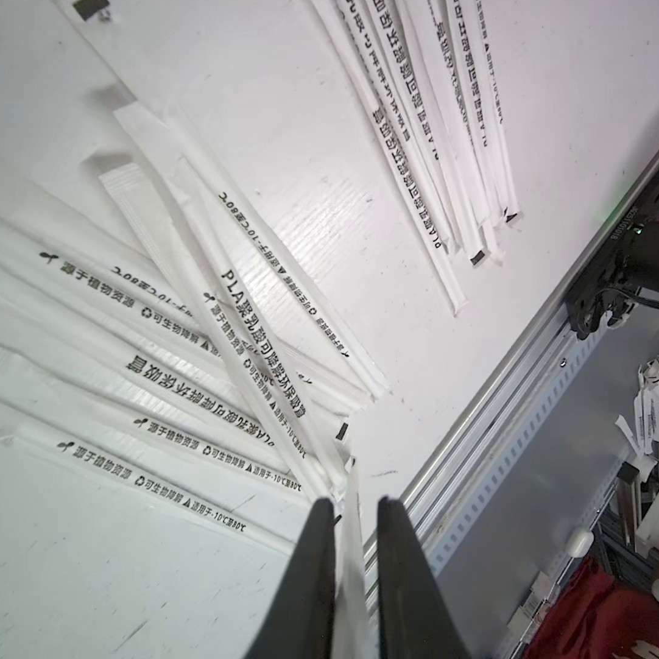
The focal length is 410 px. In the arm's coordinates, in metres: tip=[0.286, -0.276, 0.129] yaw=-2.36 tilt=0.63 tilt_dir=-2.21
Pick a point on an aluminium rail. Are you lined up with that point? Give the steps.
Aluminium rail: pixel (517, 372)
Where the gripper would land, going straight down: (214, 327)
Error right in the picture: about 0.262 m
Error up in the picture: about -0.128 m
Picture right, in the arm's axes = (cos(yaw), sin(yaw)) = (cos(-2.36), sin(-2.36)) = (-0.710, -0.704)
Picture up, in the arm's axes = (-sin(yaw), cos(yaw)) = (0.704, -0.710)
Move = error right * picture right + error up * picture up = 0.262 * (-0.710, -0.704) + (-0.128) * (0.704, -0.710) = (-0.276, -0.094) m
Goal = tip + move = (0.286, -0.276) + (-0.276, -0.094) = (0.010, -0.370) m
Distance to move = sqrt((-0.276)^2 + (-0.094)^2) = 0.292 m
Lined up (within 0.02 m)? 0.292 >= 0.02, so no
